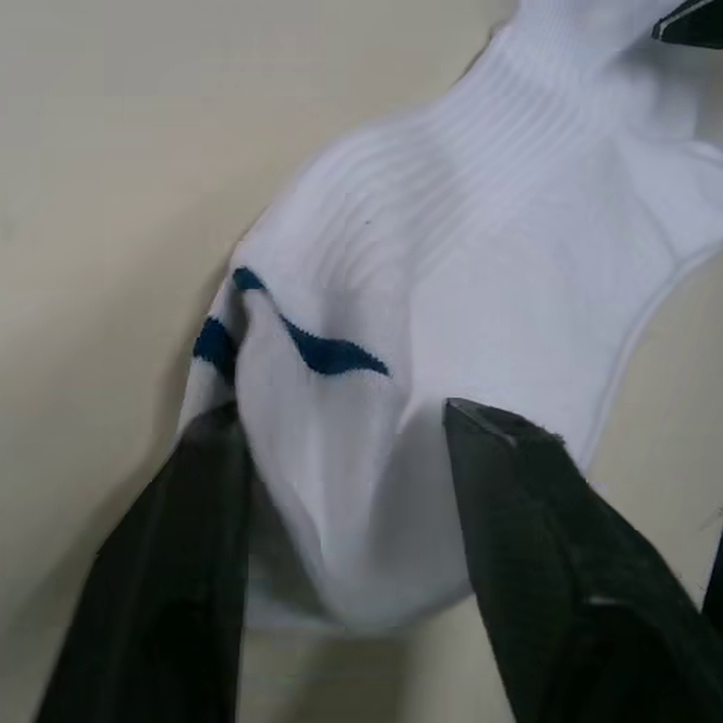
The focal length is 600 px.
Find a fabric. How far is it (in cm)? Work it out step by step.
Position in the image: (482, 247)
Edges: (308, 167), (596, 439)
Size in the image = √((596 − 308)² + (439 − 167)²) = 396 px
Real size ≈ 8.3 cm
Distance = focal length × real size / size in the image = 600 × 8.3 / 396 = 12.6 cm
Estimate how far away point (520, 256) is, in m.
0.138
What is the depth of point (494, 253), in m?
0.136
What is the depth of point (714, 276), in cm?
17.7
